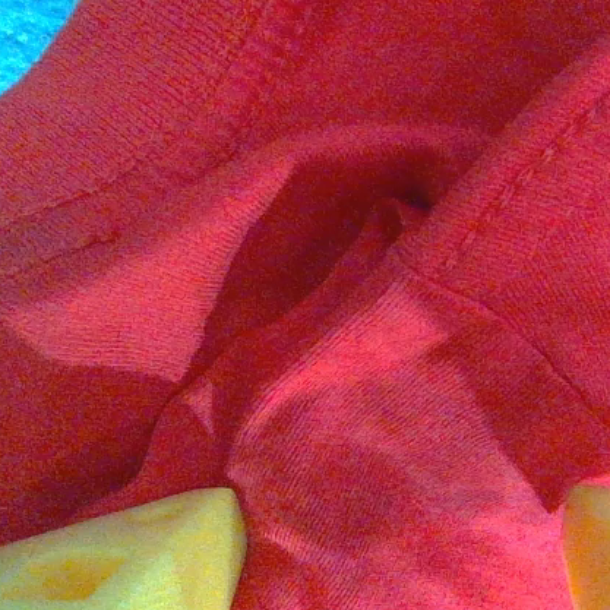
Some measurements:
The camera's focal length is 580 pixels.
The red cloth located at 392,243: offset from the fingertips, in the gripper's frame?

Left 0.1 cm / up 4.2 cm / forward 1.3 cm

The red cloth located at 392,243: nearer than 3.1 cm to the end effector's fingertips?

No

